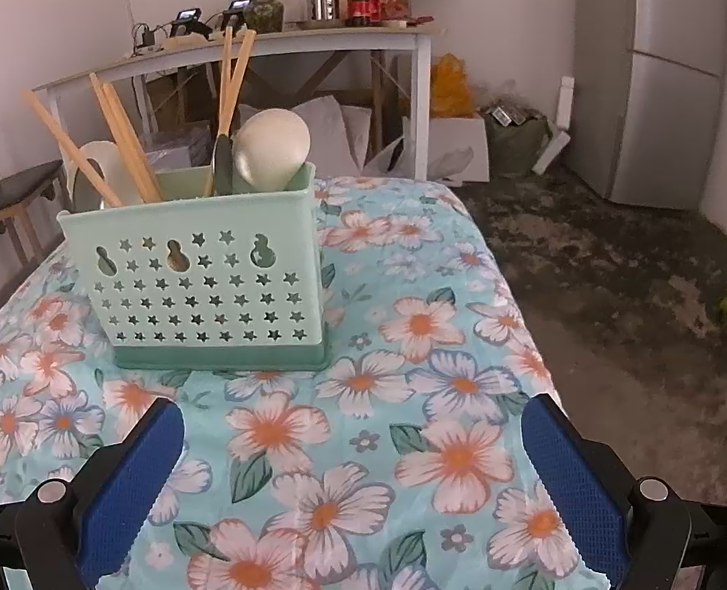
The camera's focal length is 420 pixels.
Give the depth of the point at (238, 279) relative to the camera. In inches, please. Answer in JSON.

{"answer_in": 10.6}

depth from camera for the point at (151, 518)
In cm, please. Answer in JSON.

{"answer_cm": 19.9}

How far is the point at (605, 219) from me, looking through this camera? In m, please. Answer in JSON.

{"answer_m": 1.604}

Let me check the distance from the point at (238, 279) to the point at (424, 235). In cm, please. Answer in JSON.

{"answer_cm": 23.2}

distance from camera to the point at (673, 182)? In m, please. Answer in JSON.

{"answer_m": 1.581}

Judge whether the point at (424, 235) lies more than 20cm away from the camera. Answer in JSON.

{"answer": true}

